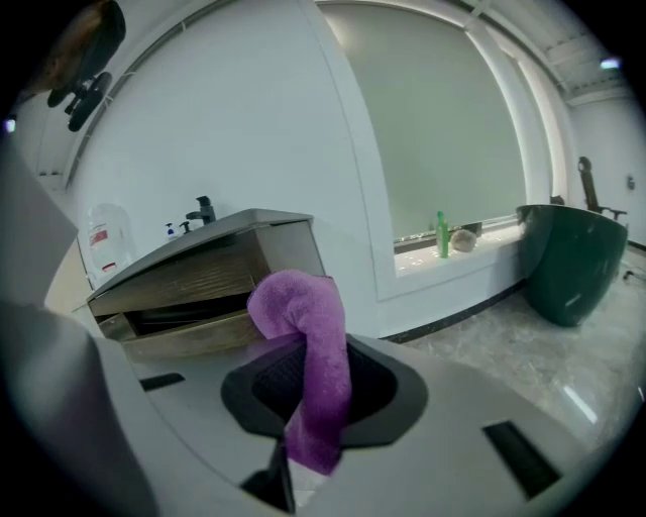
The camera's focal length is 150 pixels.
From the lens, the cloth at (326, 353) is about 9 cm away.
